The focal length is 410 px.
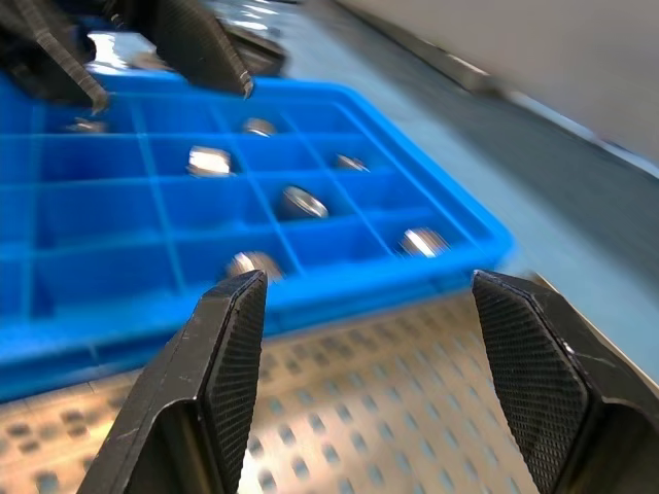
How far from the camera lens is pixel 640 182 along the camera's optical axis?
19.43 inches

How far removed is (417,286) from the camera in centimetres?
20.2

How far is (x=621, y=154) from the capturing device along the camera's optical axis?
54.5 cm

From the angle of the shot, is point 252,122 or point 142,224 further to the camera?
point 252,122

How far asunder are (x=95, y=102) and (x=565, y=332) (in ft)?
0.386

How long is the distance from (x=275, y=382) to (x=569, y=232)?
12.19 inches

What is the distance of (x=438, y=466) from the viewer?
0.571ft

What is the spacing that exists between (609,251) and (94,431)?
393mm

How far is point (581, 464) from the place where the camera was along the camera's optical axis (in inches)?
2.53

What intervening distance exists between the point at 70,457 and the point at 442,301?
195 mm

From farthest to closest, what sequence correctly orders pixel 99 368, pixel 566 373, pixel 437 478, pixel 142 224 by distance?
pixel 142 224
pixel 437 478
pixel 99 368
pixel 566 373

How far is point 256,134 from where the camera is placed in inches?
11.56

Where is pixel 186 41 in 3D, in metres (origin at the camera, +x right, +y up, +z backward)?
(-0.052, 0.077, -0.149)

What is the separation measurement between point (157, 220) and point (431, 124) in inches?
14.58

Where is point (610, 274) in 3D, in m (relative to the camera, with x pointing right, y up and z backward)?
(0.227, -0.020, -0.325)

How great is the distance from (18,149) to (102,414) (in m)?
0.160

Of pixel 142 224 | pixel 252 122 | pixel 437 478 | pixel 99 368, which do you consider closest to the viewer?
pixel 99 368

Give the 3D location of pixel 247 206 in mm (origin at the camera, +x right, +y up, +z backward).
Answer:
(-49, 26, -252)

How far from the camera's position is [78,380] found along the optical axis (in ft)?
0.473

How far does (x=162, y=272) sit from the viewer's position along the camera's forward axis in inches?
7.77

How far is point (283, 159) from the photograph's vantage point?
301 millimetres

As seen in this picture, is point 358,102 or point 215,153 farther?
point 358,102

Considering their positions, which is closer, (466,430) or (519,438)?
(519,438)
